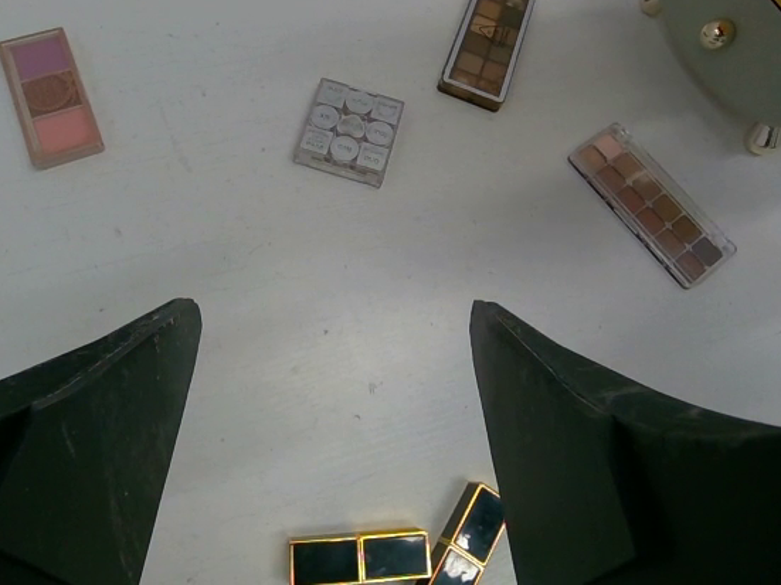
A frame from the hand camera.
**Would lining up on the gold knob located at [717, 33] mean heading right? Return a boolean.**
True

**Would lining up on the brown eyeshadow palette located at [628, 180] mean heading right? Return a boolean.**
True

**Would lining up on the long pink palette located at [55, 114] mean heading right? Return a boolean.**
False

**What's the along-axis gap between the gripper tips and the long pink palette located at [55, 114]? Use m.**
0.229 m from the fingertips.

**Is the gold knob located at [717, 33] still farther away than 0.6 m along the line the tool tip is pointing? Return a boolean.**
False

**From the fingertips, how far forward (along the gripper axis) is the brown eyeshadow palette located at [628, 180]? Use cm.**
The brown eyeshadow palette located at [628, 180]: 22.6 cm.

